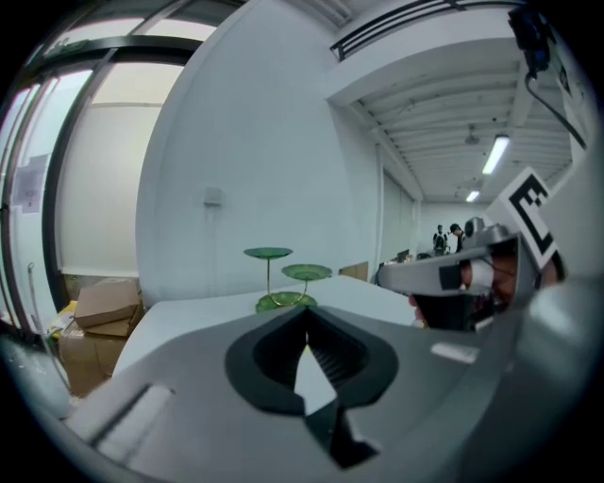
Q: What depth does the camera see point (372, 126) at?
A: I'd estimate 1453mm.
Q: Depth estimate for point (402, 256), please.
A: Roughly 3639mm.
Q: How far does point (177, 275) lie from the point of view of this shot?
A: Roughly 547mm.
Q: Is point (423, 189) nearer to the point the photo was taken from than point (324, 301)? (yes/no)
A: no
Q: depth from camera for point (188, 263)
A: Around 579mm.
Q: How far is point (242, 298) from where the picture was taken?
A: 624mm, roughly.
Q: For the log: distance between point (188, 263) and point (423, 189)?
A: approx 5852mm
